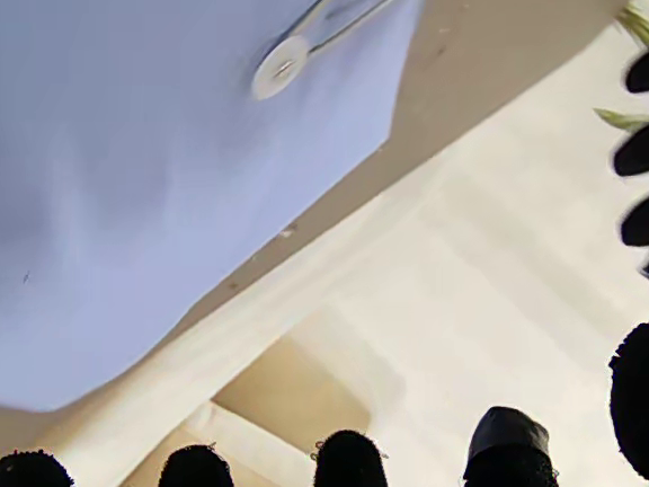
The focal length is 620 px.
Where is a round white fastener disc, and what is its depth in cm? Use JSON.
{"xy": [283, 64], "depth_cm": 23.3}
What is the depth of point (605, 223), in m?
0.73
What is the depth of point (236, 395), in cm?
54.5
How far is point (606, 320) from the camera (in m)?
0.67
